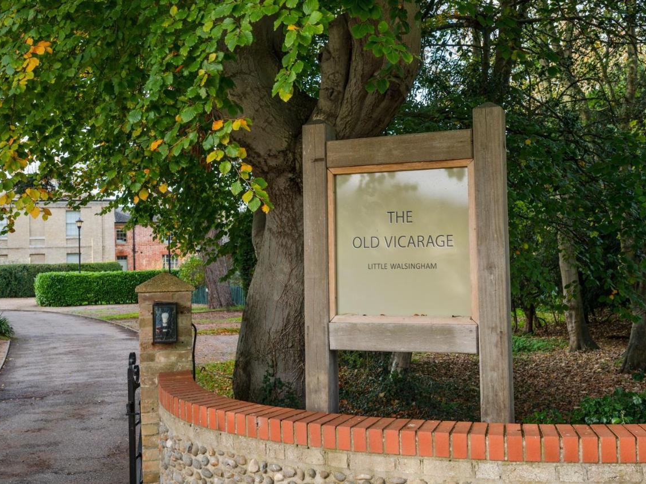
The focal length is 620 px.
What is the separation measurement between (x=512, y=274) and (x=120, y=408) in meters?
6.79

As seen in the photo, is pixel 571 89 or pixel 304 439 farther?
pixel 571 89

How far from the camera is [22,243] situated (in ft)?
157

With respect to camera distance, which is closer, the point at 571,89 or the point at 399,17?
the point at 399,17

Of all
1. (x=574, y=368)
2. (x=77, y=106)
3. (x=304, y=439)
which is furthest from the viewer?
(x=574, y=368)

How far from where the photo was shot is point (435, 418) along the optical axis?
716 cm

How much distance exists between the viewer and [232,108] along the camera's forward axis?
477cm

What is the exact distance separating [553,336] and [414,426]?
15329 mm

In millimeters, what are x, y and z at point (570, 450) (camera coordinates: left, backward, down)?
(-1402, -3524, 1184)

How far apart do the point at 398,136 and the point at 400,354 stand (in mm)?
5448

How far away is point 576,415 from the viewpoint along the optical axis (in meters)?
5.32

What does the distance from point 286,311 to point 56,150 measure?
406 centimetres

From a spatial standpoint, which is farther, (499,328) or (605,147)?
(605,147)

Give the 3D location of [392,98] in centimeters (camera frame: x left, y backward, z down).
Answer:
(-73, -659, -151)

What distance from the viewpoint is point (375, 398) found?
25.2 feet

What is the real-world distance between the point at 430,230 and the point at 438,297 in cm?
49

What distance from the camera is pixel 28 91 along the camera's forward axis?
5737mm

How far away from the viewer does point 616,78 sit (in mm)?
13416

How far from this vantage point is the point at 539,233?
9799 millimetres

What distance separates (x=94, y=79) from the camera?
8.11 m

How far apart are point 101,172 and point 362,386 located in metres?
5.52

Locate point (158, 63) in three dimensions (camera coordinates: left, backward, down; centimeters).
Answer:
(125, -476, -136)

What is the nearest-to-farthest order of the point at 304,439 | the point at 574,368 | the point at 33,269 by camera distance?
1. the point at 304,439
2. the point at 574,368
3. the point at 33,269
